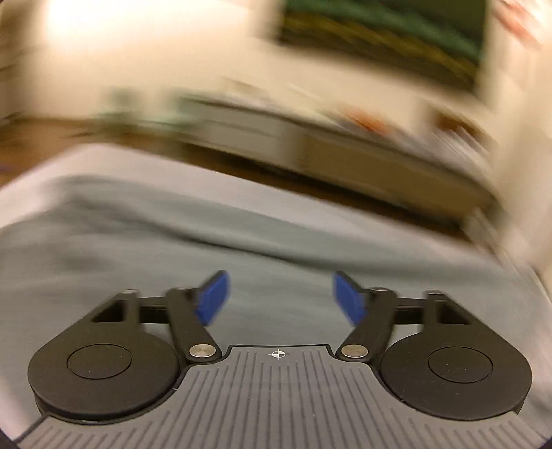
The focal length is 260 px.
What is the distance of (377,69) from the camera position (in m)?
1.282

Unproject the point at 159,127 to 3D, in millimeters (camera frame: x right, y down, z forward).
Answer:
(-851, -675, 1590)

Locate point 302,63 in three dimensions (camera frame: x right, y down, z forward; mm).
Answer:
(131, -1010, 1400)

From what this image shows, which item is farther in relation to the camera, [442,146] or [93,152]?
[442,146]

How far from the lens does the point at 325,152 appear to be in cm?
130.5

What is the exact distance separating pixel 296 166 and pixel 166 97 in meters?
1.301

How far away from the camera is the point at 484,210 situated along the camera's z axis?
1.122 metres

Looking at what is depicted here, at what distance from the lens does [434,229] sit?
4.483ft

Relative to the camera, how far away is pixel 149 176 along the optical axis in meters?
0.466

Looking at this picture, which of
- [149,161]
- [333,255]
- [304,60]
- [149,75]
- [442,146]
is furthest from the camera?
[149,75]

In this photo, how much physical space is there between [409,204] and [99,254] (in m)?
1.372

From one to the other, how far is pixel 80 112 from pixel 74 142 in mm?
612

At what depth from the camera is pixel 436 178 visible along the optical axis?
3.775 feet

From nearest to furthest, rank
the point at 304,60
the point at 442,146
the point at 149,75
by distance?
the point at 442,146 → the point at 304,60 → the point at 149,75

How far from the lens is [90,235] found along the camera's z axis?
284 mm

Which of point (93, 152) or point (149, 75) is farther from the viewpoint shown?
point (149, 75)

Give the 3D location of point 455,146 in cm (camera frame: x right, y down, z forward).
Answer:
(89.2, -39.7, 106.1)

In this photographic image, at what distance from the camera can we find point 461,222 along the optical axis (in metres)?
1.261

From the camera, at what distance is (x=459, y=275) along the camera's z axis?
1.122 feet

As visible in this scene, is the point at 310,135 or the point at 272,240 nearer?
the point at 272,240

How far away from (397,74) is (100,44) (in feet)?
9.056

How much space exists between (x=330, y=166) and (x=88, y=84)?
2787 millimetres

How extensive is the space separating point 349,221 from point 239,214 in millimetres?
182
